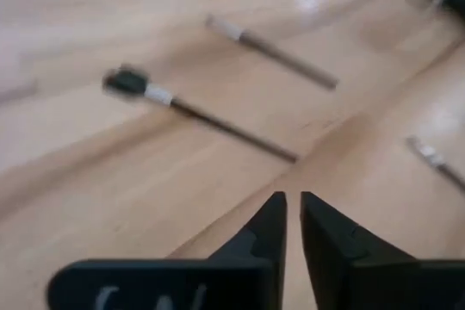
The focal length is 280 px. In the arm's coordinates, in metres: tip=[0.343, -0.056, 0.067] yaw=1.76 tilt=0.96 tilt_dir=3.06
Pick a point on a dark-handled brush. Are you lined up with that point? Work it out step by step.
Dark-handled brush: at (126, 81)
Going straight down, the gripper lands at: (241, 251)
Error right in the picture ≈ -0.094 m
Error up in the picture ≈ 0.114 m
Picture right, in the arm's axes = (cos(yaw), sin(yaw)) = (cos(1.76), sin(1.76)) = (-0.188, 0.982)
Picture up, in the arm's axes = (-sin(yaw), cos(yaw)) = (-0.982, -0.188)
Move = error right × picture right + error up × picture up = -0.094 × (-0.188, 0.982) + 0.114 × (-0.982, -0.188) = (-0.094, -0.114) m
Target = tip + move = (0.343, -0.056) + (-0.094, -0.114) = (0.249, -0.170) m
Distance to move = √((-0.094)² + (-0.114)²) = 0.148 m
Lined up (within 0.02 m)? 0.148 ≥ 0.02, so no
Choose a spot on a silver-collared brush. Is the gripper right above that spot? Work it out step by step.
Silver-collared brush: at (244, 37)
Going straight down, the gripper lands at: (241, 251)
Error right in the picture ≈ -0.009 m
Error up in the picture ≈ 0.203 m
Picture right, in the arm's axes = (cos(yaw), sin(yaw)) = (cos(1.76), sin(1.76)) = (-0.188, 0.982)
Picture up, in the arm's axes = (-sin(yaw), cos(yaw)) = (-0.982, -0.188)
Move = error right × picture right + error up × picture up = -0.009 × (-0.188, 0.982) + 0.203 × (-0.982, -0.188) = (-0.198, -0.047) m
Target = tip + move = (0.343, -0.056) + (-0.198, -0.047) = (0.145, -0.103) m
Distance to move = √((-0.198)² + (-0.047)²) = 0.204 m
Lined up (within 0.02 m)? 0.204 ≥ 0.02, so no
